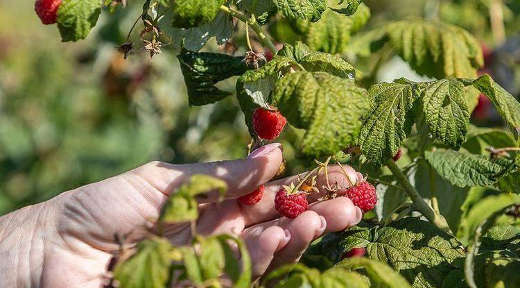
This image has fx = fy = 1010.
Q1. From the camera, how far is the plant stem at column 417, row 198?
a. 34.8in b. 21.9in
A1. b. 21.9in

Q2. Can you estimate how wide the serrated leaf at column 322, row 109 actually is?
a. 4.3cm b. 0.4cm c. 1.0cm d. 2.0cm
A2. a. 4.3cm

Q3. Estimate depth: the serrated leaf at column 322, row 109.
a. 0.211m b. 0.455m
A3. b. 0.455m

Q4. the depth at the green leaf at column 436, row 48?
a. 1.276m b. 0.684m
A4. b. 0.684m

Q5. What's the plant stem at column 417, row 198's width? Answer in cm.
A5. 0.5cm

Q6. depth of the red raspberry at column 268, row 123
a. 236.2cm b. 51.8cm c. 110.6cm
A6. b. 51.8cm

